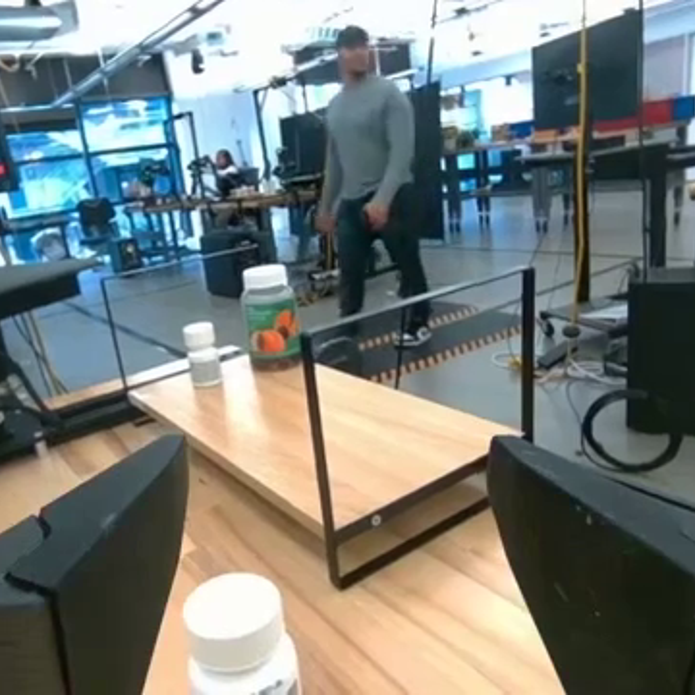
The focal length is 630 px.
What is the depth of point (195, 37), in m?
4.891
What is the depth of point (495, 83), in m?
4.406
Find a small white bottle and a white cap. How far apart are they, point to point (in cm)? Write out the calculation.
Small white bottle: at (242, 649), depth ≈ 25.7 cm
White cap: at (234, 607), depth ≈ 27.2 cm
Offset in the image plane ≈ 1.3 cm
Depth offset = 27.2 - 25.7 = 1.5 cm
Distance = sqrt(offset in the image plane^2 + depth offset^2) = sqrt(1.3^2 + 1.5^2) = 2.0 cm
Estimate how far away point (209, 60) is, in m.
4.943
